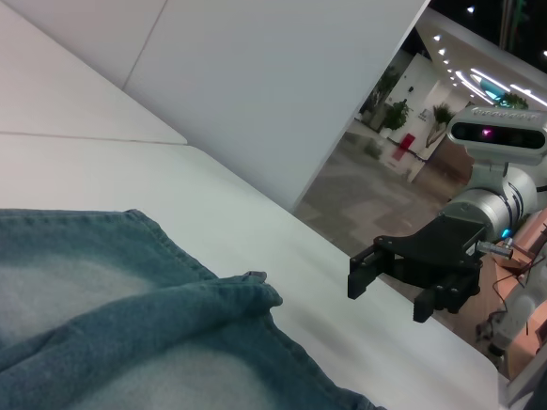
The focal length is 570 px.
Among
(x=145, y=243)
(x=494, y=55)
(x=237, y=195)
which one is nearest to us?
(x=145, y=243)

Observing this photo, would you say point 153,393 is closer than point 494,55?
Yes

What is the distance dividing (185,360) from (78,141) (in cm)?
37.5

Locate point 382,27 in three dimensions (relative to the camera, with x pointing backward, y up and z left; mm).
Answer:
(-892, 272, -167)

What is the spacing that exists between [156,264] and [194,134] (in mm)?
532

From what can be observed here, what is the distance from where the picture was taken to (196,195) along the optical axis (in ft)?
2.447

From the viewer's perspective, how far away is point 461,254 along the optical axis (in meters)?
0.489

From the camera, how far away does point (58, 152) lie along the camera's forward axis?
2.030 feet

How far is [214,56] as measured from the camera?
0.983 metres

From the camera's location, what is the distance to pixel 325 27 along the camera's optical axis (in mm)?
919

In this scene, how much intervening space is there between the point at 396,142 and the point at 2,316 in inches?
221.62

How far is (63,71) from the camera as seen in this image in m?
0.918

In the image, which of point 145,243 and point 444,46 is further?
point 444,46

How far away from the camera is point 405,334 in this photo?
0.718 metres

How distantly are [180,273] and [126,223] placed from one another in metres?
0.075

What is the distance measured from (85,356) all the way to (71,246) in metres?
0.153

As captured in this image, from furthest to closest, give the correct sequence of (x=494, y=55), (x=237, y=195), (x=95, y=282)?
(x=494, y=55) → (x=237, y=195) → (x=95, y=282)

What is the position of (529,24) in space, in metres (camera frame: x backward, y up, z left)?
(-5.359, 1.644, -2.332)

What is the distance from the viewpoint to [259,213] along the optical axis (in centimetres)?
82.8

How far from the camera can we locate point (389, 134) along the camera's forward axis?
5.774m

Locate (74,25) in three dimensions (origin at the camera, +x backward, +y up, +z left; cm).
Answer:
(-106.4, 33.2, 36.8)

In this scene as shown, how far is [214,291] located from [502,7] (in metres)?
5.684

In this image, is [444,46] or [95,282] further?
[444,46]
